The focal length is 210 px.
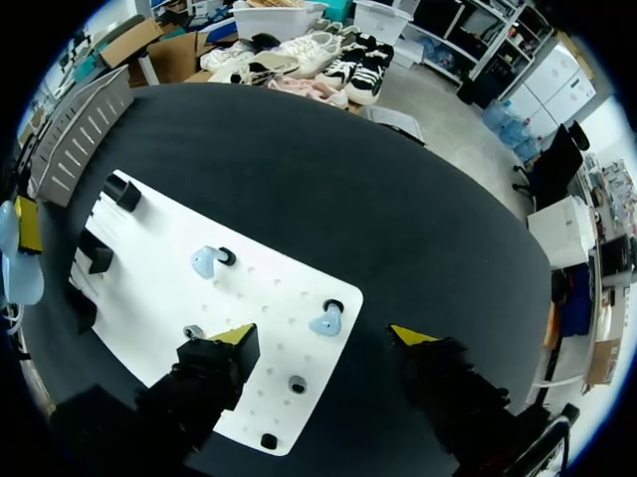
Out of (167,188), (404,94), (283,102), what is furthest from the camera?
(404,94)

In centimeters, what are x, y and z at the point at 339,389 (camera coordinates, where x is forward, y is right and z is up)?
(13.4, 1.3, -10.6)

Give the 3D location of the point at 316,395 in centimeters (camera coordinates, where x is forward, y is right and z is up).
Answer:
(12.5, -0.5, -10.5)

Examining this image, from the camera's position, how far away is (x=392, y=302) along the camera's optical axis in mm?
155

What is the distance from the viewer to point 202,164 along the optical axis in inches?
6.33

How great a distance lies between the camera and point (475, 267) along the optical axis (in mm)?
176

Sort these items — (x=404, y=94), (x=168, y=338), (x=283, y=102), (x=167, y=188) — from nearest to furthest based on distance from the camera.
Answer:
(x=168, y=338), (x=167, y=188), (x=283, y=102), (x=404, y=94)

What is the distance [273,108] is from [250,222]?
136 millimetres

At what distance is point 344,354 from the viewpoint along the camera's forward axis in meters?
0.141

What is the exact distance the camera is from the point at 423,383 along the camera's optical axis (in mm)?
68

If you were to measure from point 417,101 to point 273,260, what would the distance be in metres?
2.004

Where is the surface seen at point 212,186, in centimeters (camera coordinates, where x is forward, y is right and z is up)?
(15.7, -9.5, 5.5)

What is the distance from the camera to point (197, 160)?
16.1 cm

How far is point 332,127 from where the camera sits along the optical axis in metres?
0.189

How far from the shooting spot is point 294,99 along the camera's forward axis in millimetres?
194

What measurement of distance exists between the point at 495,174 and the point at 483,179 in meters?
0.283

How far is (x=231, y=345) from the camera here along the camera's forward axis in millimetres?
74

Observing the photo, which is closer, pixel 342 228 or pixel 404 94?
pixel 342 228

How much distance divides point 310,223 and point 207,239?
0.262 feet

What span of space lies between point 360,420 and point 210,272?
6.34 inches

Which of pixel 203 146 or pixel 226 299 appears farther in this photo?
pixel 203 146

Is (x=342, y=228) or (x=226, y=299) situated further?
(x=342, y=228)

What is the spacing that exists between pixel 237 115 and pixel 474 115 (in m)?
2.656
